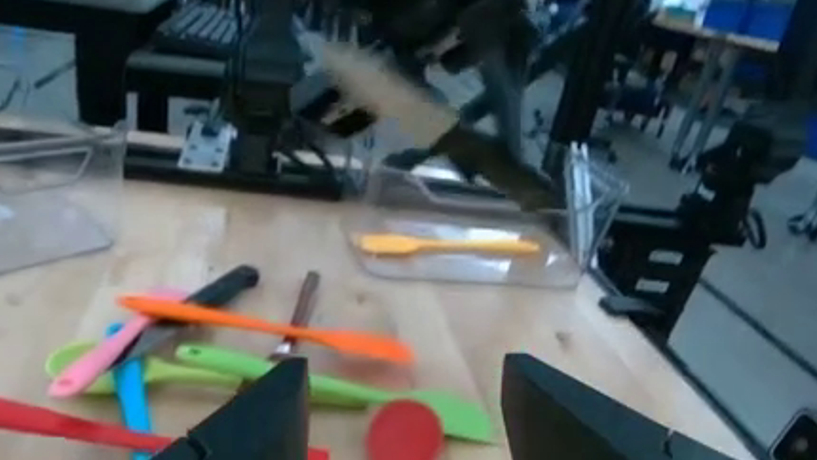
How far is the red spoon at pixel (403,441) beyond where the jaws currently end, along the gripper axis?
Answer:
Approx. 200 millimetres.
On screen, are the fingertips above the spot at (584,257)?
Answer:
No.
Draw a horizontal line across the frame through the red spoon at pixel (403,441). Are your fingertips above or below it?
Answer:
Above.
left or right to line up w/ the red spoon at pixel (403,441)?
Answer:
Right.
